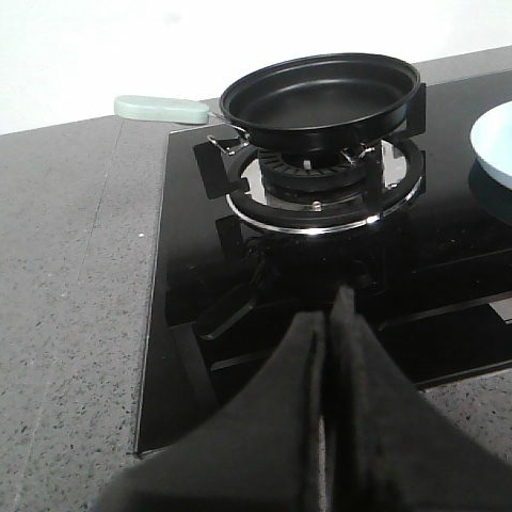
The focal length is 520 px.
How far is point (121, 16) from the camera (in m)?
0.618
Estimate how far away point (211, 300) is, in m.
0.363
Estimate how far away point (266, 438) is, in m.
0.068
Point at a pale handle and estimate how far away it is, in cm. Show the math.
Position in the image: (159, 108)
Edges: (115, 105), (210, 114)
Span in pixels = √((210 - 115)² + (114 - 105)²) = 95 px
Physical span ≈ 6.3 cm
Distance from the camera = focal length × physical span / span in pixels = 520 × 6.3 / 95 = 34.5 cm
